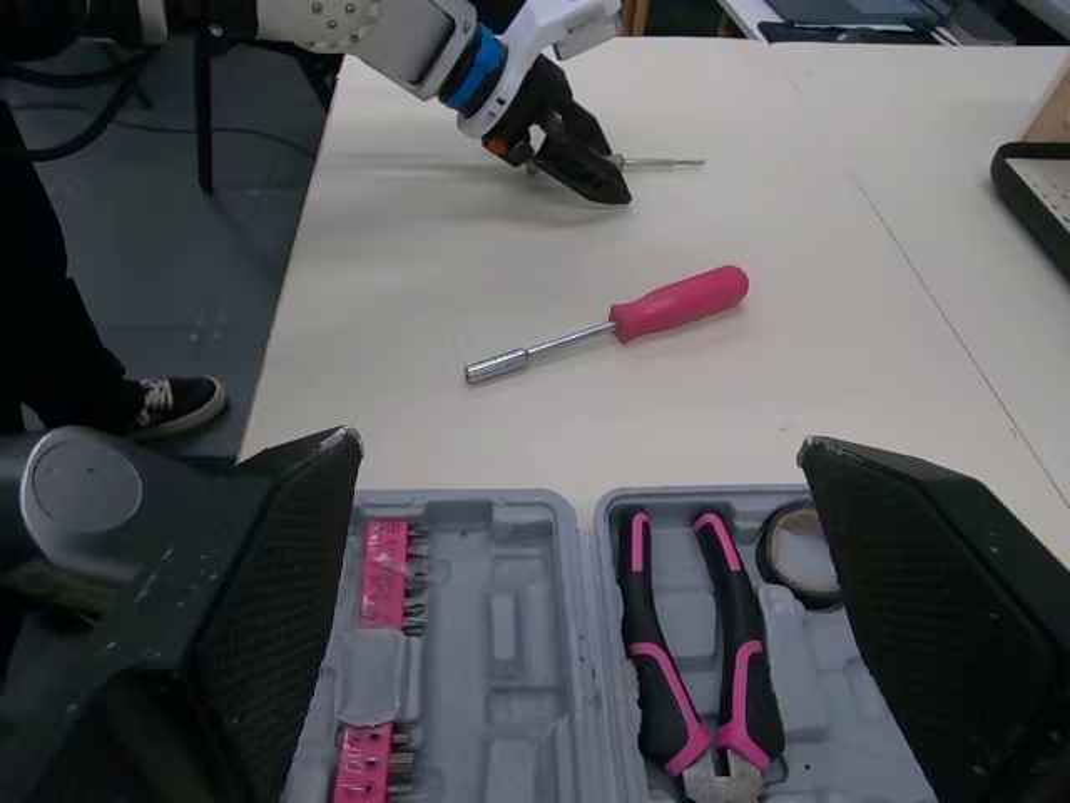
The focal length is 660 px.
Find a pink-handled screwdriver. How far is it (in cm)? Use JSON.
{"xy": [714, 291], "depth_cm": 36.2}
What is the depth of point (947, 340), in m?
0.371
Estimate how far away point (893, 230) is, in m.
0.434
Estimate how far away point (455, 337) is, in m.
0.360
